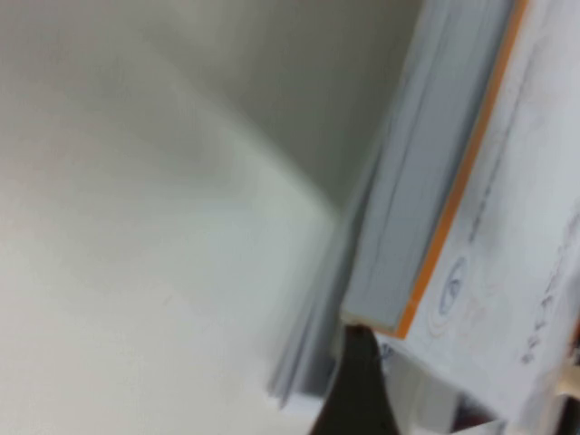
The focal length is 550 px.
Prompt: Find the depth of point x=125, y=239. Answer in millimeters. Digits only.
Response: 138

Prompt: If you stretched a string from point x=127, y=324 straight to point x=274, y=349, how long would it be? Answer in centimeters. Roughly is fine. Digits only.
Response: 7

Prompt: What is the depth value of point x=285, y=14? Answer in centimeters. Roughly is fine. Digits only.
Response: 16

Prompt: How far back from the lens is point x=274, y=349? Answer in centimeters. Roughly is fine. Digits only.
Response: 20

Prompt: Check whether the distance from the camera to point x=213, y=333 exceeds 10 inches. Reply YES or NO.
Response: NO.

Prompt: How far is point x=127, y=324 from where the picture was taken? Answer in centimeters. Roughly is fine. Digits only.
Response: 14

